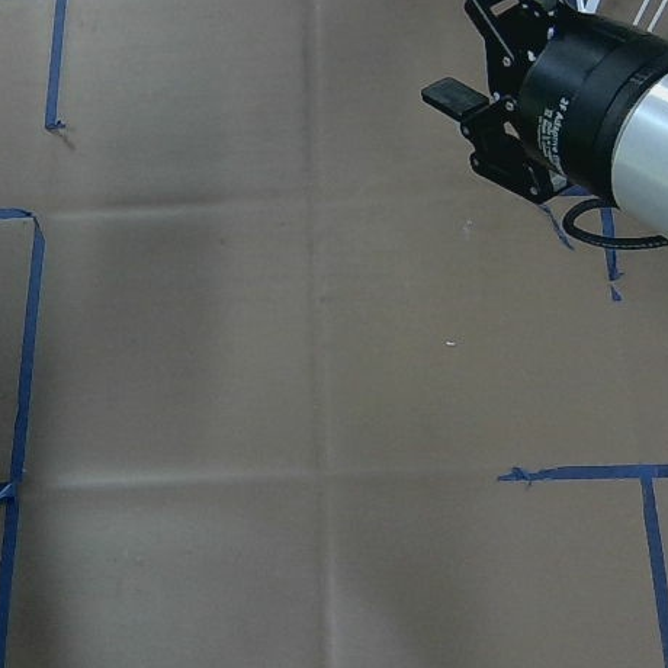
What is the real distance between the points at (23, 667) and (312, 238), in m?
0.40
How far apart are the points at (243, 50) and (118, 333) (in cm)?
29.3
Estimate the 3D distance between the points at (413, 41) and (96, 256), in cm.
35.1
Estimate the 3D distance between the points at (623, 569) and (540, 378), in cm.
15.2
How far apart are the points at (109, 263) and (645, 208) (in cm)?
54.9
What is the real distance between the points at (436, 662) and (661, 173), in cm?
46.8
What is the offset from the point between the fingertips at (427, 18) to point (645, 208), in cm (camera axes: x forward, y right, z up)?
-15.2, 6.9, -10.8
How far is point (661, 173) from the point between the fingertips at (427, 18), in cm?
20.5
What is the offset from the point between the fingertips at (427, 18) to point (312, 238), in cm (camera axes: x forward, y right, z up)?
30.2, -5.9, -13.0
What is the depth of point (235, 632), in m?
0.74
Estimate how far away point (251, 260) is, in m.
0.86
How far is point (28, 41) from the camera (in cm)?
97.4
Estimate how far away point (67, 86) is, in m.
0.95
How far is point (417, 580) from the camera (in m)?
0.75
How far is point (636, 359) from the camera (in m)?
0.81
